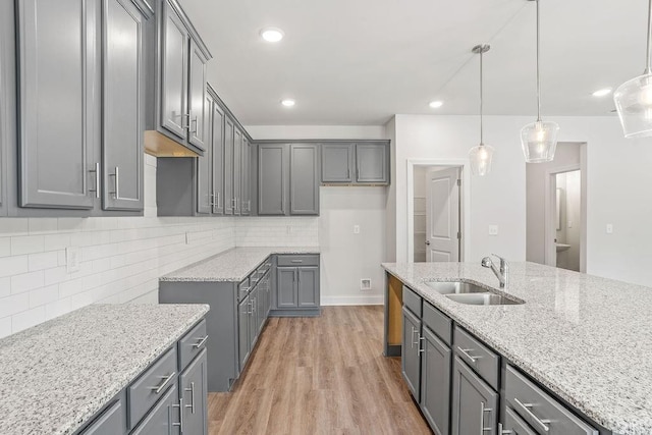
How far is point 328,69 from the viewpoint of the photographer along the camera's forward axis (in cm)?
316

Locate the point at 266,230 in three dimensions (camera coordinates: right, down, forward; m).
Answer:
(-0.89, 0.20, 5.14)

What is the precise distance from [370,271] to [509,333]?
12.6ft

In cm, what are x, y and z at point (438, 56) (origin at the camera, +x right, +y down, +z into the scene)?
(95, -136, 292)

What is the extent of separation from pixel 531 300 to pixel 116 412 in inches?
78.6

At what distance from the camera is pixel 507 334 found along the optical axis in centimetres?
138

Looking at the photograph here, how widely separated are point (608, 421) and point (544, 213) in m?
5.82

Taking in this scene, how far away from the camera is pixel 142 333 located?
144cm

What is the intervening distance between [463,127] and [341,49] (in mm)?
2533

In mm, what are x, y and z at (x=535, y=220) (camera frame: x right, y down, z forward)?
(3622, 53, 5961)

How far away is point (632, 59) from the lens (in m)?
3.03

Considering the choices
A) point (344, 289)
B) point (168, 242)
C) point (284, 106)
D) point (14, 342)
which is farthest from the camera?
point (344, 289)

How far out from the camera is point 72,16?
1.24 meters

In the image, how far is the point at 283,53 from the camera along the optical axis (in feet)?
9.34

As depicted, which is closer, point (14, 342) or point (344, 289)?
point (14, 342)

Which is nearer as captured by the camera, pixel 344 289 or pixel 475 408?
pixel 475 408

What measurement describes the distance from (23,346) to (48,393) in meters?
0.50

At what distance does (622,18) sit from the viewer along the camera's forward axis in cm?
241

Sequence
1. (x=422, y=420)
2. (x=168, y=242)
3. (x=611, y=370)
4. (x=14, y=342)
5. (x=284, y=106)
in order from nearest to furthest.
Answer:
1. (x=611, y=370)
2. (x=14, y=342)
3. (x=422, y=420)
4. (x=168, y=242)
5. (x=284, y=106)

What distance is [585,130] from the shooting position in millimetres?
4684

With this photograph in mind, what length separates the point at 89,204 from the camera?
4.30ft

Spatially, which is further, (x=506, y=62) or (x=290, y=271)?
(x=290, y=271)

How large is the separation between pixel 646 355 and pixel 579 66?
2969 mm
